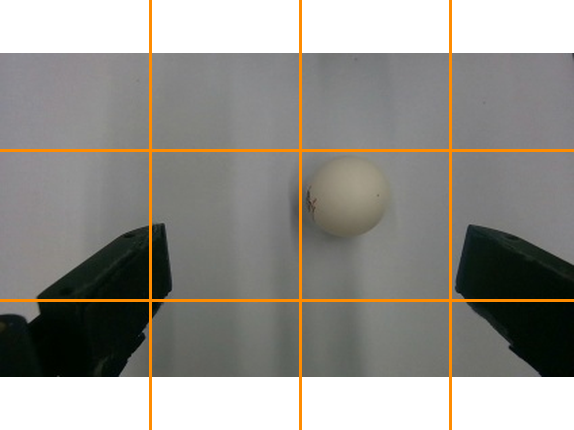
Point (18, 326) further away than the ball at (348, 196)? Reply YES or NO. NO
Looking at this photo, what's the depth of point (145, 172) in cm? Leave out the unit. 18.1
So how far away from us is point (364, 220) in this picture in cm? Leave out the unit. 13.6
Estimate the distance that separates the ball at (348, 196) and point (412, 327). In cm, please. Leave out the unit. 8.5
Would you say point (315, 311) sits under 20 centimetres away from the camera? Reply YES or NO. YES
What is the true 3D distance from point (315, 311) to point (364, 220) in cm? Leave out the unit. 6.2
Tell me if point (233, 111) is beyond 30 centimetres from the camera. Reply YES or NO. NO
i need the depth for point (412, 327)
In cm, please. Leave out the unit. 15.9
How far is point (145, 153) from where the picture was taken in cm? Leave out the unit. 18.2
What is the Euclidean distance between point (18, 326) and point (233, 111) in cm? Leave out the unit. 15.8
